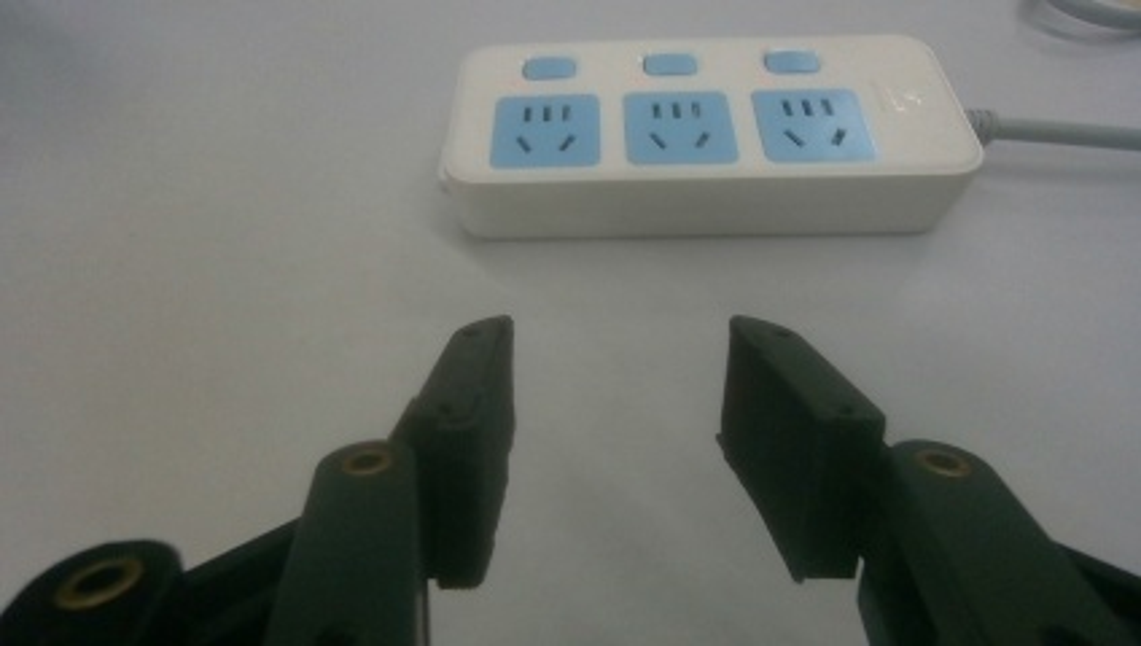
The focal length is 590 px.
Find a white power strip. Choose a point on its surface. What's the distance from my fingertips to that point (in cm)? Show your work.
Where the fingertips would meet: at (615, 356), depth ≈ 11.2 cm
White power strip: at (744, 135), depth ≈ 18.4 cm
Ahead = object depth − fingertip depth = 18.4 − 11.2 = 7.2 cm
Right of the fingertips ≈ 4.6 cm
Down from the fingertips ≈ -6.5 cm
Total distance = √(ahead² + right² + down²) = √(7.2² + 4.6² + (-6.5)²) = 10.7 cm
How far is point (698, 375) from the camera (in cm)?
17.4
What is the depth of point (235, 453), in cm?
16.6
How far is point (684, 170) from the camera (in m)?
0.18
